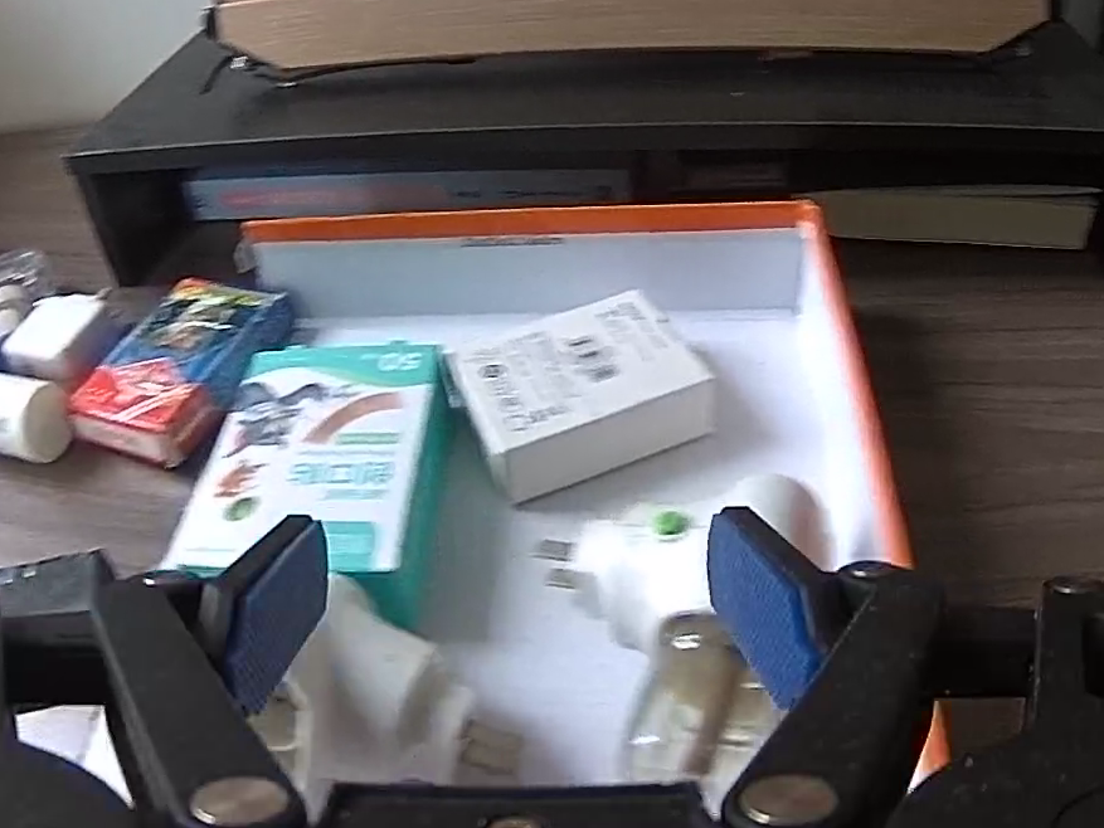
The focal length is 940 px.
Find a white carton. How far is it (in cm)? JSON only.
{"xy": [585, 393], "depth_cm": 30.3}
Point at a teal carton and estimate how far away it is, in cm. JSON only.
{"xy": [334, 481], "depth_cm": 27.7}
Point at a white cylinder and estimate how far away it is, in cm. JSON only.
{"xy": [8, 417], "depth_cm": 32.9}
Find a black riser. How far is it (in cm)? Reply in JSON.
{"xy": [636, 141], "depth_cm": 36.0}
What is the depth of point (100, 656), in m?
0.082
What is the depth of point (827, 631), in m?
0.091
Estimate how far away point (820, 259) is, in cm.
31.7
